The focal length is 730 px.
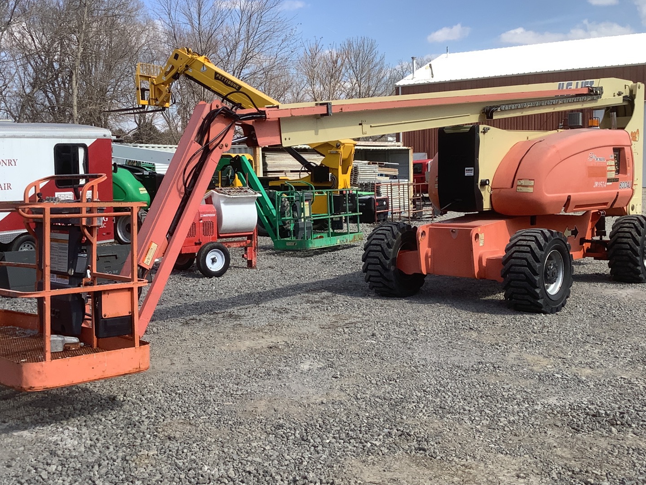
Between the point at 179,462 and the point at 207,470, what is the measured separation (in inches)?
9.3

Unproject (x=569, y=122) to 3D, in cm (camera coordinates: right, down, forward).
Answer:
(366, -178, 1108)

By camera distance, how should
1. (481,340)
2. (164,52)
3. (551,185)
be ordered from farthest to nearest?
(164,52)
(551,185)
(481,340)

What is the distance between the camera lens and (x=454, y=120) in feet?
31.6

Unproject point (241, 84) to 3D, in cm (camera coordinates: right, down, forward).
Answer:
(-151, -294, 1360)

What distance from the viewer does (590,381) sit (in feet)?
21.2

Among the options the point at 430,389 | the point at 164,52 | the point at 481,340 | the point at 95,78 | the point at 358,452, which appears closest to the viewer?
the point at 358,452

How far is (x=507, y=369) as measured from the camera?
6.83m

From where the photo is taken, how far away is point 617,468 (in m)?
4.62

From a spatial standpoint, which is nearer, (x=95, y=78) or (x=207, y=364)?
(x=207, y=364)

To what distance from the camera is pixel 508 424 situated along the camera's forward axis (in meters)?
5.40

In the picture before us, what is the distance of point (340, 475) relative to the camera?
14.8ft

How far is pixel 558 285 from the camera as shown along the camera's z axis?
952cm

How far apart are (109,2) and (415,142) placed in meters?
15.6

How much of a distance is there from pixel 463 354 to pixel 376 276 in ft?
9.78

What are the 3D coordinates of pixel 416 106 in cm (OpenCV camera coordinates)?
(114, -165, 901)

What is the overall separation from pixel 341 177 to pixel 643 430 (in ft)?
39.9

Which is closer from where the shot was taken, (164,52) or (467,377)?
(467,377)

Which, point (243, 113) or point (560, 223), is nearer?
point (243, 113)

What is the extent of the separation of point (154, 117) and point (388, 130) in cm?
2368

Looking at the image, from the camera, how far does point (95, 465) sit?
4624 millimetres

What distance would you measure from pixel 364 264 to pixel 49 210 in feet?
19.9

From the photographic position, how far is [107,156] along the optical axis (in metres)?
13.4
